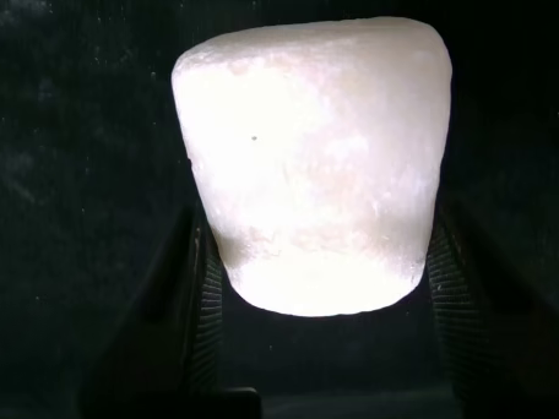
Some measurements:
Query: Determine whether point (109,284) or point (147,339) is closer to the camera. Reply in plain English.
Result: I'd say point (147,339).
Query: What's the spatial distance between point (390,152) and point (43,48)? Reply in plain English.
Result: approx 3.3 inches
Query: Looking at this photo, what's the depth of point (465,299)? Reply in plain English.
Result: Approximately 3.5 inches.
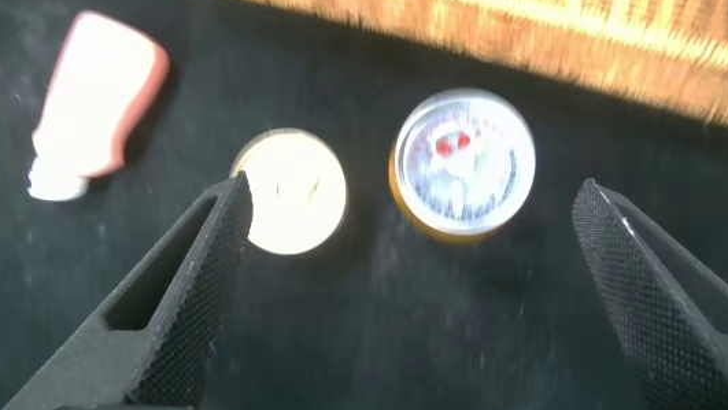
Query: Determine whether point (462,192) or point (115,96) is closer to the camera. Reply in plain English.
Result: I'd say point (462,192).
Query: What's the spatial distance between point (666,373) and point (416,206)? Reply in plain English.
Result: approx 4.6 inches
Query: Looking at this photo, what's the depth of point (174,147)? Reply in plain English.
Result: Approximately 11.6 inches.
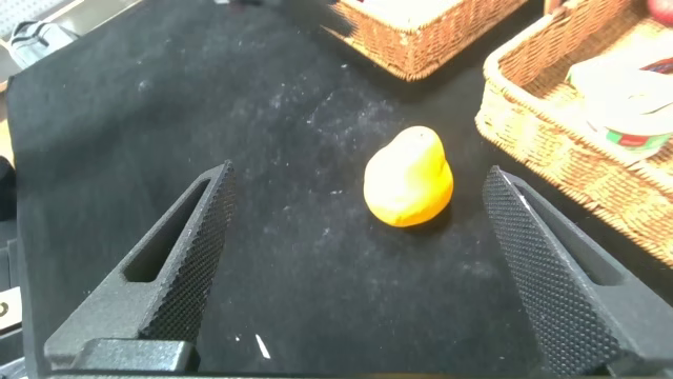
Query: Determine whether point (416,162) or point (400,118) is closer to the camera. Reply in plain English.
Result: I'd say point (416,162).
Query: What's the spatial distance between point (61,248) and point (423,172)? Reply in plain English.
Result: approx 15.8 inches
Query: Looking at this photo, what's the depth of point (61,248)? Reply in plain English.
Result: Approximately 15.0 inches.
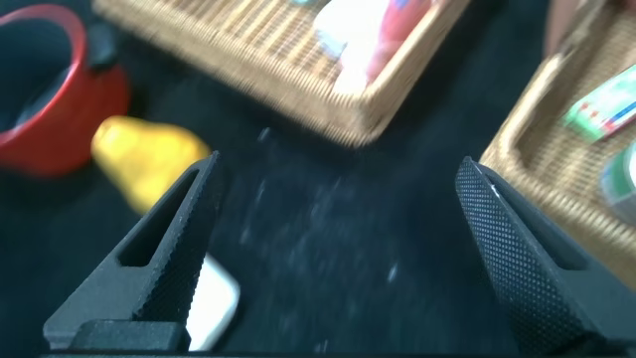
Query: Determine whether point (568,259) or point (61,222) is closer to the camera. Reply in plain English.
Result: I'd say point (568,259).
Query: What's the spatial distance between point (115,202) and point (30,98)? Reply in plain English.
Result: approx 7.4 inches
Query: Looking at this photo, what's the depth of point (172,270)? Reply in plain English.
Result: Approximately 3.3 inches.
